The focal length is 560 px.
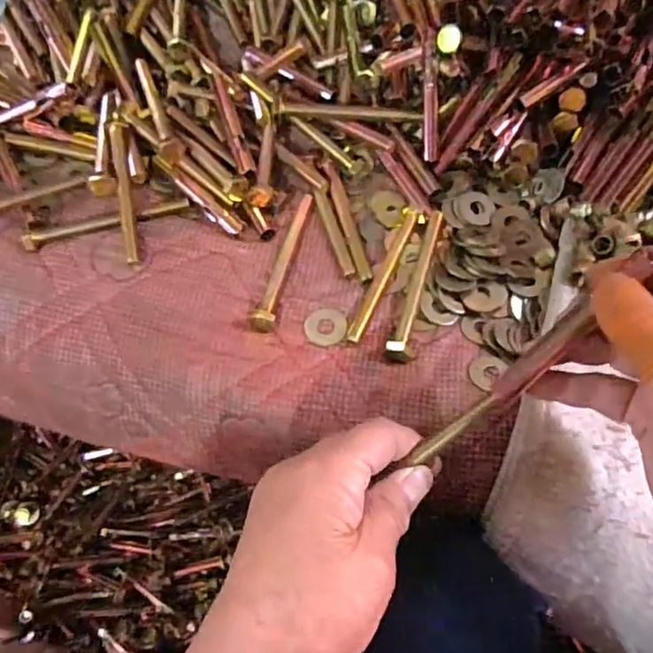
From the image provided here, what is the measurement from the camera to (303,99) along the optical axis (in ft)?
1.34

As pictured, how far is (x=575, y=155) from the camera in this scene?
36.7 cm

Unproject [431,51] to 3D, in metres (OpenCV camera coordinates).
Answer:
(0.069, -0.180, 0.366)

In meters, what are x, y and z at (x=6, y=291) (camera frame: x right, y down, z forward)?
(-0.198, -0.022, 0.346)

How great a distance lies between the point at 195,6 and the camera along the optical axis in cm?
46.3

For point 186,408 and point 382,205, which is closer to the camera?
point 186,408

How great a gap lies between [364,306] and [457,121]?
0.15m

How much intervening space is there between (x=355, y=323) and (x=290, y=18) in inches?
10.07

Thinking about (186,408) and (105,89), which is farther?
(105,89)

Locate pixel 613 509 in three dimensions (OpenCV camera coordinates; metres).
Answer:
(0.136, 0.086, 0.263)

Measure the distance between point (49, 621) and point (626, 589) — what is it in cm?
57.3

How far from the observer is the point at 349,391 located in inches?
12.21

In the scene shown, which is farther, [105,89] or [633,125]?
[105,89]

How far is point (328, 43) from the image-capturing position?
16.32 inches

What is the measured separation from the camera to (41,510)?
0.64 meters

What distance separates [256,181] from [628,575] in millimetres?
301

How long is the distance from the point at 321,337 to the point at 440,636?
47.5 centimetres

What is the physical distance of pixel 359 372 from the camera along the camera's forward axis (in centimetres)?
31.6

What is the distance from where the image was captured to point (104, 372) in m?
0.34

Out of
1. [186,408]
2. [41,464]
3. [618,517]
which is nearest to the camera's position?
[618,517]

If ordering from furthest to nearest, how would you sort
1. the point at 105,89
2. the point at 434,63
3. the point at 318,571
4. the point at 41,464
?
the point at 41,464 → the point at 105,89 → the point at 434,63 → the point at 318,571

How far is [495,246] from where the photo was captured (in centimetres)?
35.3

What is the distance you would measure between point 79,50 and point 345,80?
0.638 feet
